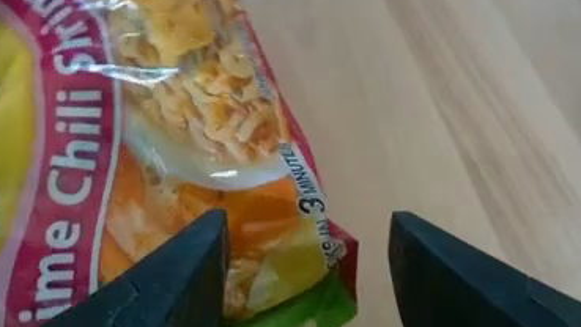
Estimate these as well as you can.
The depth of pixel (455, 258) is 84 mm.
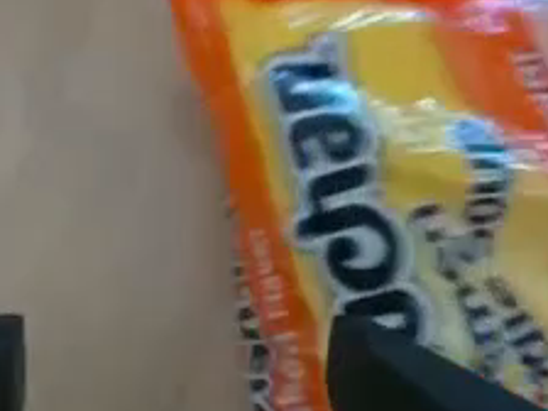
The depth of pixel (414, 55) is 144 mm.
